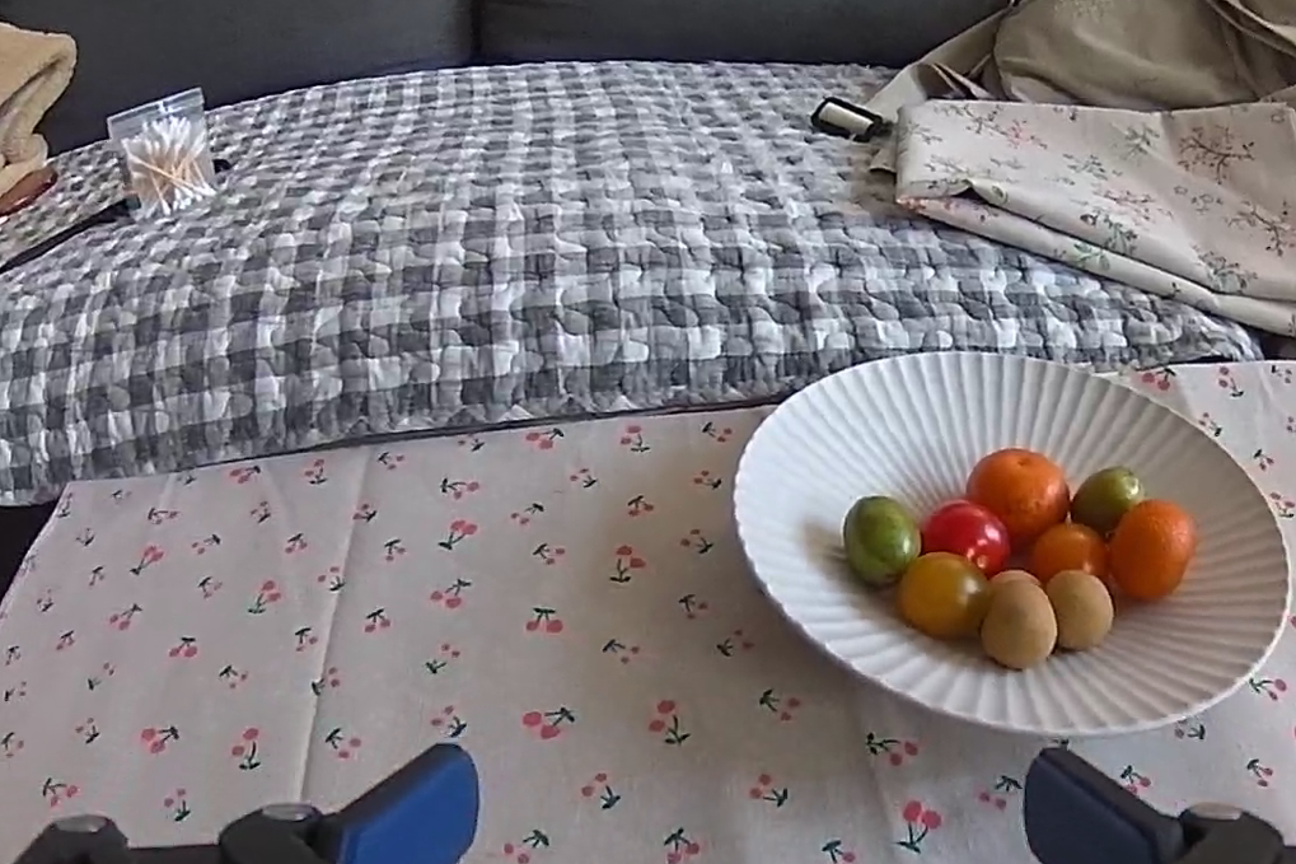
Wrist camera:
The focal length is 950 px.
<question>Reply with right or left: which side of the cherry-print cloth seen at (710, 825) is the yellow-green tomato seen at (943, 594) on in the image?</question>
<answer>right</answer>
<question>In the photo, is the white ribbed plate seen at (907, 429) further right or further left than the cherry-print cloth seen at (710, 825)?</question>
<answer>right</answer>
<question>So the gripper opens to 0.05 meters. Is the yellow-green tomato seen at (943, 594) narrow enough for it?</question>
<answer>yes</answer>
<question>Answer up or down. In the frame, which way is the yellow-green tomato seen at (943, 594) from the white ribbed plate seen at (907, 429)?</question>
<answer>down</answer>
